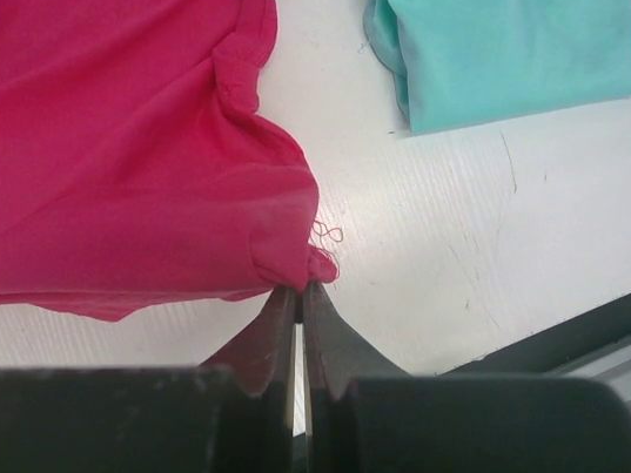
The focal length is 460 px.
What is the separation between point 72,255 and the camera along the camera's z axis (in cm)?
26.3

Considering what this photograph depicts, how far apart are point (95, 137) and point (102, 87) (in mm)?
35

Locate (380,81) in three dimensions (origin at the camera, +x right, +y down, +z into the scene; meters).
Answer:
(0.047, -0.115, 0.339)

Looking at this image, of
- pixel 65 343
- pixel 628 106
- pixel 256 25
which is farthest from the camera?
pixel 628 106

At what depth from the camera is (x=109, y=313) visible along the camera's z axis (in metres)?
0.291

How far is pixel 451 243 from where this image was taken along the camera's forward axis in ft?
1.126

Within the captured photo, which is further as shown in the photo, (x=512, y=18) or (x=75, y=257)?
(x=512, y=18)

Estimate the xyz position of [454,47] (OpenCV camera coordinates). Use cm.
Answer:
(9.3, -12.8, 30.8)

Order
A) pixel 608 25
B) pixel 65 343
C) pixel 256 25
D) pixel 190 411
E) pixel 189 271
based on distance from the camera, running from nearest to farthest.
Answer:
pixel 190 411
pixel 189 271
pixel 65 343
pixel 256 25
pixel 608 25

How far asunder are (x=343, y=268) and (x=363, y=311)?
3.4cm

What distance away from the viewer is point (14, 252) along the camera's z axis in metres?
0.269

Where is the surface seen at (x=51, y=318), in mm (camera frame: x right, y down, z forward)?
(-172, 53, 291)

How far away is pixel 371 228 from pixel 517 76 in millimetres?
145

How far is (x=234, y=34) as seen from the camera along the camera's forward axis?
311 mm

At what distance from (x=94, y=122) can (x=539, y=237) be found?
33.0 centimetres

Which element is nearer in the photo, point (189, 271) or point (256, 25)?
point (189, 271)

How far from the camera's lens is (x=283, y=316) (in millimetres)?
110

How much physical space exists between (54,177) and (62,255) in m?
0.053

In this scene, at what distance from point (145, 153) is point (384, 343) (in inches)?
8.28

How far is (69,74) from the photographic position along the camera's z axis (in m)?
0.290

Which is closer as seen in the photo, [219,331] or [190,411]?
[190,411]

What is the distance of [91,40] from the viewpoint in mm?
294

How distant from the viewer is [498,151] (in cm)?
35.2
